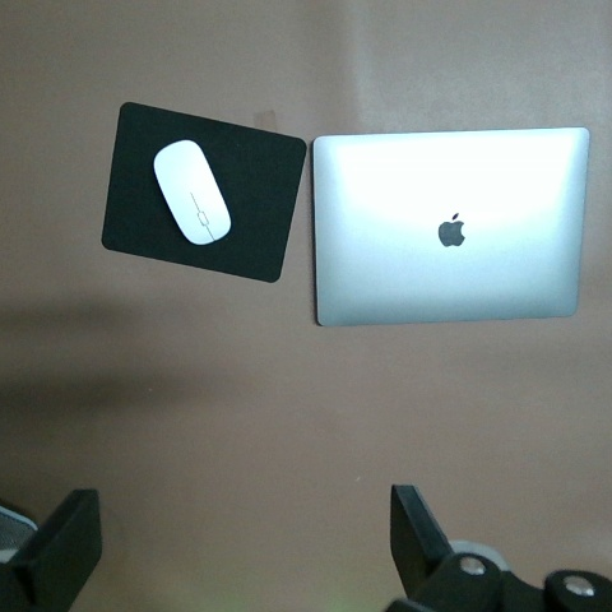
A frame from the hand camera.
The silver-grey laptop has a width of 0.21 meters.
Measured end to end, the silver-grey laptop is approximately 0.30 meters.
